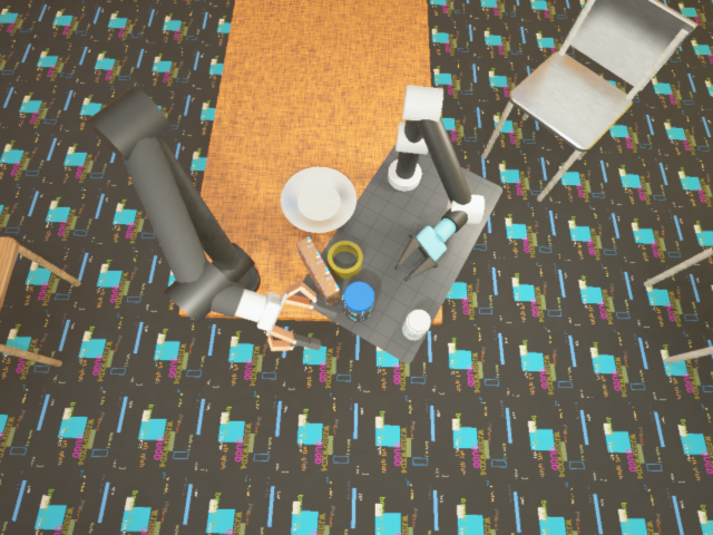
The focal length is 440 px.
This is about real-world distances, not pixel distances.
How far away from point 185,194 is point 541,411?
1.785 meters

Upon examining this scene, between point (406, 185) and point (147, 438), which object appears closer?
point (406, 185)

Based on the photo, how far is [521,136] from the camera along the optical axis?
249.7 centimetres

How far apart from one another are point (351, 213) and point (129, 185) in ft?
5.086

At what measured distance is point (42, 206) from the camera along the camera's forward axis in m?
2.237

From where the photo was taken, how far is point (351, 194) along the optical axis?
1.354 meters

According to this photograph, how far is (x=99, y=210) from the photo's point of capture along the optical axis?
2.240m

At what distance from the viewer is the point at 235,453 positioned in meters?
1.844

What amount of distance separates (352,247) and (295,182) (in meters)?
0.295

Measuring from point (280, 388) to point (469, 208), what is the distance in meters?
1.215

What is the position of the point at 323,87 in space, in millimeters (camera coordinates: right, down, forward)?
(-115, -629, 1527)

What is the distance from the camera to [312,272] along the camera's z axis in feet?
3.877

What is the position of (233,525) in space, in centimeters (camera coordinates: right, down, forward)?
(-49.2, 103.1, 174.7)

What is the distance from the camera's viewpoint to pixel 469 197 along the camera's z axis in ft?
3.899

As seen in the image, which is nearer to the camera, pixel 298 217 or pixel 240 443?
pixel 298 217

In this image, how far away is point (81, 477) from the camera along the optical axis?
1792 mm

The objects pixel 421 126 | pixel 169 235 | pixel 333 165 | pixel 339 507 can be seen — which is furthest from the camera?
pixel 339 507
